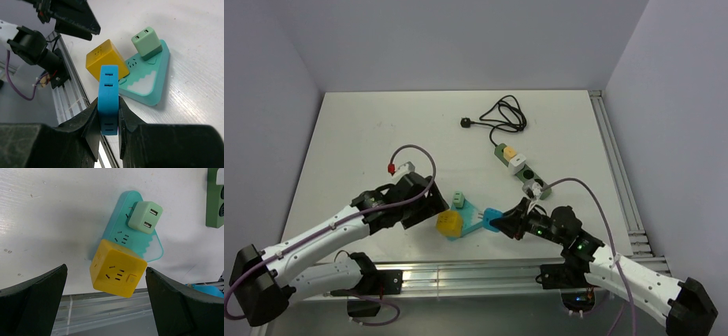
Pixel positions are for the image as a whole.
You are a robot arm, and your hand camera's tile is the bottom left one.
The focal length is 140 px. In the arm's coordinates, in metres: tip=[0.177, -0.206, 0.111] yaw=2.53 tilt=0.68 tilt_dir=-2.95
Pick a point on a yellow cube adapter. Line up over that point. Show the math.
Yellow cube adapter: at (117, 269)
Where the gripper would land: (78, 241)
Gap right in the picture ≈ 0.024 m
Gap up in the picture ≈ -0.015 m
Picture right, in the arm's axes = (cos(yaw), sin(yaw)) = (cos(2.53), sin(2.53)) = (-0.819, 0.574)
Picture up, in the arm's axes = (-sin(yaw), cos(yaw)) = (-0.574, -0.819)
Move = gap right · picture right + gap up · picture up = 0.024 · (-0.819, 0.574) + (-0.015) · (-0.574, -0.819) = (-0.011, 0.026) m
New position = tip + move = (0.177, -0.206) + (-0.011, 0.026) = (0.166, -0.180) m
Distance to move = √((-0.011)² + 0.026²) = 0.028 m
Lined up before the move (within 0.02 m)? 0.028 ≥ 0.02, so no
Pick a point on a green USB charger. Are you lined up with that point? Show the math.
Green USB charger: at (144, 217)
Where the gripper would land: (78, 241)
Gap right in the picture ≈ 0.068 m
Gap up in the picture ≈ 0.048 m
Picture right, in the arm's axes = (cos(yaw), sin(yaw)) = (cos(2.53), sin(2.53)) = (-0.819, 0.574)
Picture up, in the arm's axes = (-sin(yaw), cos(yaw)) = (-0.574, -0.819)
Move = gap right · picture right + gap up · picture up = 0.068 · (-0.819, 0.574) + 0.048 · (-0.574, -0.819) = (-0.083, 0.000) m
New position = tip + move = (0.177, -0.206) + (-0.083, 0.000) = (0.094, -0.206) m
Distance to move = √((-0.083)² + 0.000²) = 0.083 m
Lined up (within 0.02 m)? 0.083 ≥ 0.02, so no
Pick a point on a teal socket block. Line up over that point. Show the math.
Teal socket block: at (120, 214)
Where the gripper would land: (78, 241)
Gap right in the picture ≈ 0.061 m
Gap up in the picture ≈ 0.046 m
Picture right, in the arm's axes = (cos(yaw), sin(yaw)) = (cos(2.53), sin(2.53)) = (-0.819, 0.574)
Picture up, in the arm's axes = (-sin(yaw), cos(yaw)) = (-0.574, -0.819)
Move = gap right · picture right + gap up · picture up = 0.061 · (-0.819, 0.574) + 0.046 · (-0.574, -0.819) = (-0.076, -0.003) m
New position = tip + move = (0.177, -0.206) + (-0.076, -0.003) = (0.101, -0.209) m
Distance to move = √((-0.076)² + (-0.003)²) = 0.076 m
Lined up before the move (within 0.02 m)? 0.076 ≥ 0.02, so no
